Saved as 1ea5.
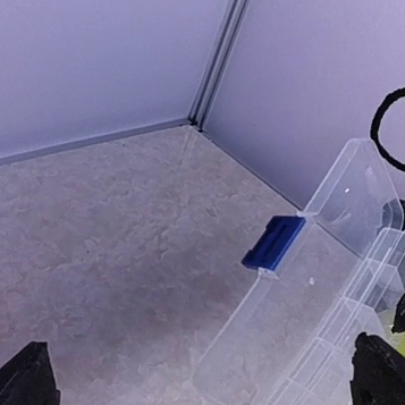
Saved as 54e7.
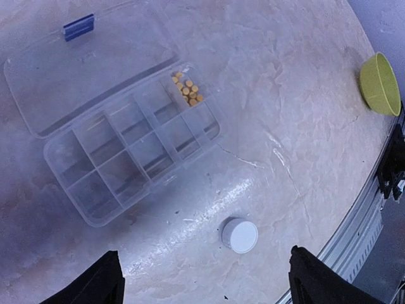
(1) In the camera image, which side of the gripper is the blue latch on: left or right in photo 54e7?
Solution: Left.
